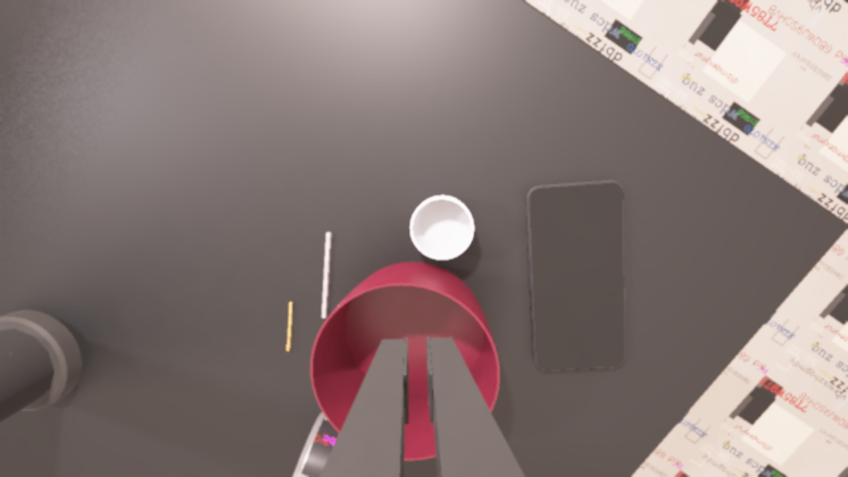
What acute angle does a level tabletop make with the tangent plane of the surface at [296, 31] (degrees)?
Approximately 0°.
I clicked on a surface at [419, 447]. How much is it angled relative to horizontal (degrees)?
Approximately 89°.
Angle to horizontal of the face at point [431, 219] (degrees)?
Approximately 0°.
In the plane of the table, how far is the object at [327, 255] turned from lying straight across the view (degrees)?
Approximately 85°.
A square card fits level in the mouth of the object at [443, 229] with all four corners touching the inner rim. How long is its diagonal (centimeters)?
Approximately 4.4 centimeters.
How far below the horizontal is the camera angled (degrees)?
Approximately 79°.
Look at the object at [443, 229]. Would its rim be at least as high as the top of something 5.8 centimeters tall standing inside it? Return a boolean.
False
